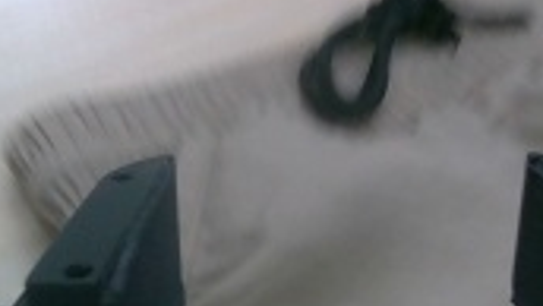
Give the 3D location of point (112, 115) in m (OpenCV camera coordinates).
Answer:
(-0.050, -0.012, 0.217)

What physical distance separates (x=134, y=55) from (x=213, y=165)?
5.0cm

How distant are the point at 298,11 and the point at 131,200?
197 mm

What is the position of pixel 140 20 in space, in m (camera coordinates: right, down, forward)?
(-0.047, -0.047, 0.247)

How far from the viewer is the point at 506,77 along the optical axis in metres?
0.282

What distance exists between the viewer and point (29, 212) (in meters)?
0.190

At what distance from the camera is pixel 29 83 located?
0.710 ft

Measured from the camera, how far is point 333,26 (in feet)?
0.896

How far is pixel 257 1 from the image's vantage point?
0.270 metres

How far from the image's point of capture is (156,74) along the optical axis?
233mm

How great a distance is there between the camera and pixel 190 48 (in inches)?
9.65

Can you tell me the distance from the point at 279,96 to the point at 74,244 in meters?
0.170

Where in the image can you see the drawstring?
[386, 36]

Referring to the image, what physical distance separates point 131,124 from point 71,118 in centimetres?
1.8

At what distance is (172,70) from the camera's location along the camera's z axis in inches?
9.31
